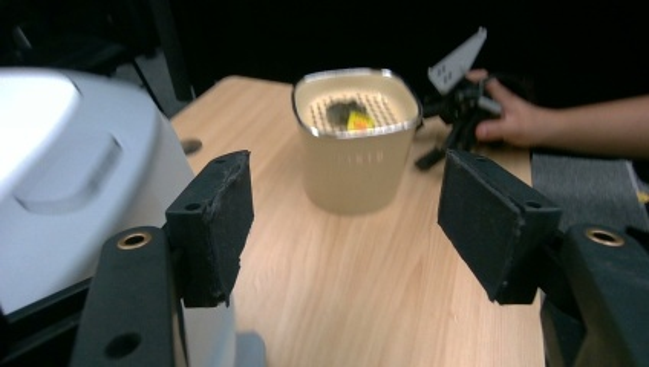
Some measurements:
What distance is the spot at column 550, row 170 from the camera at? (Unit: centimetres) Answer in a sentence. The camera is separated from the spot at column 550, row 170 by 146.6 cm.
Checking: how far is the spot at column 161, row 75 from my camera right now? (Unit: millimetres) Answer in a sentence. In camera coordinates, the spot at column 161, row 75 has a depth of 2248 mm.
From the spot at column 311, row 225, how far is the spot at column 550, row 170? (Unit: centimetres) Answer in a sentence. A string stretched from the spot at column 311, row 225 to the spot at column 550, row 170 would measure 146.7 cm.
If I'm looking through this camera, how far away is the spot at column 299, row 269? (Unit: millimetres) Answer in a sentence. The spot at column 299, row 269 lies at roughly 371 mm from the camera.
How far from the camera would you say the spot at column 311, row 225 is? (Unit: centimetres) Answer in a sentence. The range from the camera to the spot at column 311, row 225 is 41.8 cm.
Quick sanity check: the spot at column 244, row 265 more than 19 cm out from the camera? yes
